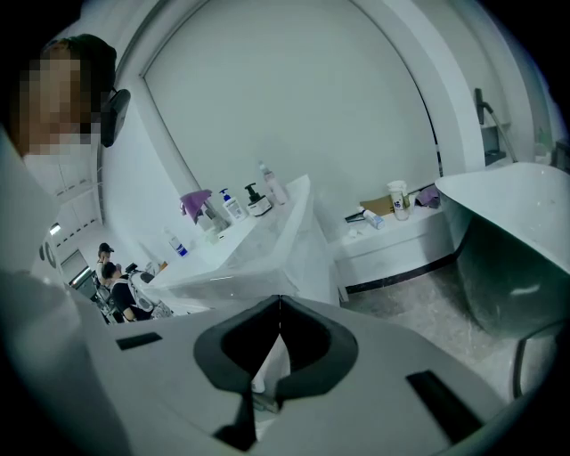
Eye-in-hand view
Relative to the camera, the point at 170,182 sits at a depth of 731mm.
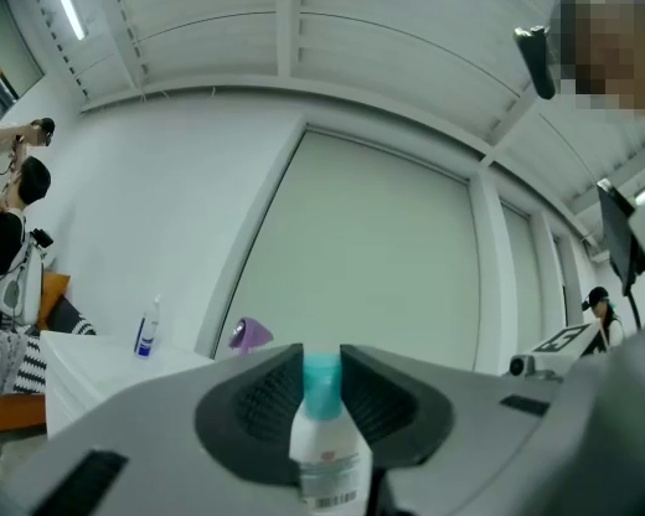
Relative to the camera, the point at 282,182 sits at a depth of 1176mm.
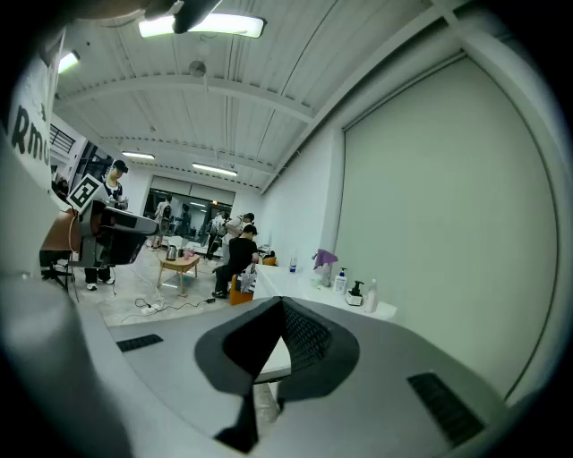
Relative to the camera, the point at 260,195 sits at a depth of 4542mm.
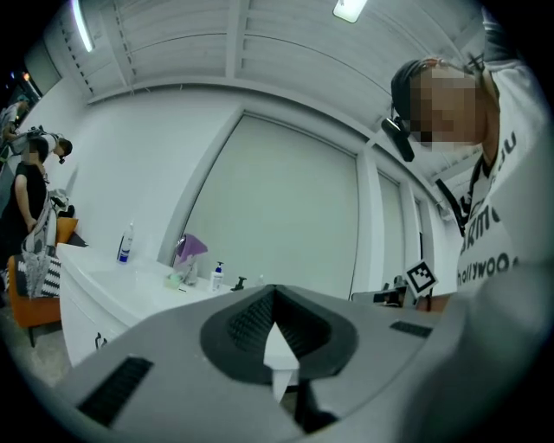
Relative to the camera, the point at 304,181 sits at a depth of 1213mm.
